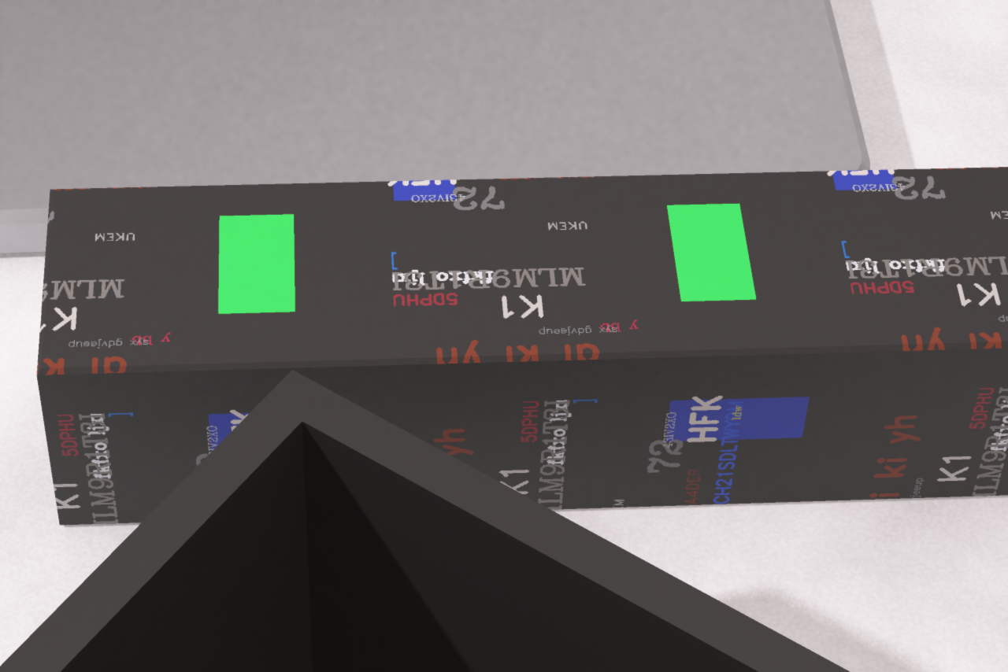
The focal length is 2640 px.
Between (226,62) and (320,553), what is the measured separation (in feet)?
0.516

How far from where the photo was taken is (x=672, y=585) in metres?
0.380

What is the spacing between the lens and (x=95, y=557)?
18.64 inches

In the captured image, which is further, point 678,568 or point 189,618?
point 678,568

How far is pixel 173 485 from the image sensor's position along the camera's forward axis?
0.471m

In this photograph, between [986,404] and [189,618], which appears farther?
[986,404]

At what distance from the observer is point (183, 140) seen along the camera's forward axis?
52.9 centimetres

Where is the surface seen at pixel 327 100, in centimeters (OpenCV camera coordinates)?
(-3.6, -4.8, 53.8)

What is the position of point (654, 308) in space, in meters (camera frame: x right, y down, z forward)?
(0.026, -0.005, 0.460)

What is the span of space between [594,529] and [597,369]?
4.0cm

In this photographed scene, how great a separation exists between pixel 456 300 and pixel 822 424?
0.069 metres

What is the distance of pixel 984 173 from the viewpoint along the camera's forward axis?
0.485 metres

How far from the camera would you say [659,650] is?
15.00 inches

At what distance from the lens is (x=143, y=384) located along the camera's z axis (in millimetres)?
450

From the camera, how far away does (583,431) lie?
1.532 feet

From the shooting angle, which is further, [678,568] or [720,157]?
[720,157]

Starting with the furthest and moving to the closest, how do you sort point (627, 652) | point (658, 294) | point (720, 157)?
point (720, 157) → point (658, 294) → point (627, 652)

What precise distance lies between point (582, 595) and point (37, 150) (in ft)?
0.628

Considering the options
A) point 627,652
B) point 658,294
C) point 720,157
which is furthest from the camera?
point 720,157

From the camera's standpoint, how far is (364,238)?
0.469 meters

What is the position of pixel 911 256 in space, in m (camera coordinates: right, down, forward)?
(0.073, -0.014, 0.471)

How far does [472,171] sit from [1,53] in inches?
4.03

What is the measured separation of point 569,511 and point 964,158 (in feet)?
0.417
